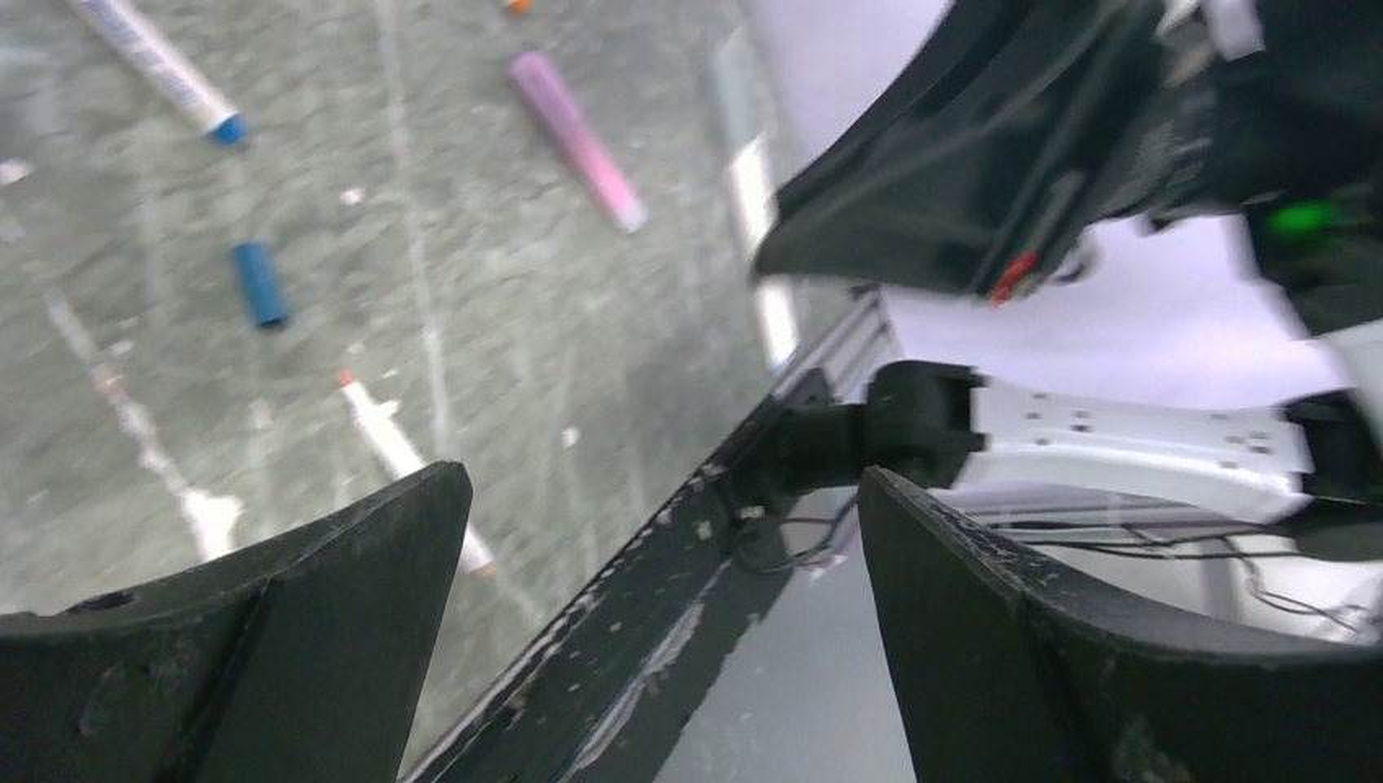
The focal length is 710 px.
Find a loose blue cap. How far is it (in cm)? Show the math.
Location: (256, 283)
Edges: (245, 242), (273, 327)
Apparent span = √((273 − 245)² + (327 − 242)²) = 89 px
Actual span ≈ 3.4 cm
Distance from the camera = focal length × actual span / apparent span = 710 × 3.4 / 89 = 27.1 cm
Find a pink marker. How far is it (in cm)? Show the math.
Location: (579, 139)
Edges: (519, 54), (636, 229)
Apparent span = √((636 − 519)² + (229 − 54)²) = 211 px
Actual span ≈ 11.8 cm
Distance from the camera = focal length × actual span / apparent span = 710 × 11.8 / 211 = 39.7 cm
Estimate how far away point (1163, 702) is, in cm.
5.4
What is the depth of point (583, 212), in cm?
42.7
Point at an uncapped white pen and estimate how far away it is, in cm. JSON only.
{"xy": [400, 449], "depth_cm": 30.2}
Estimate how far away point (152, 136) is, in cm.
25.1
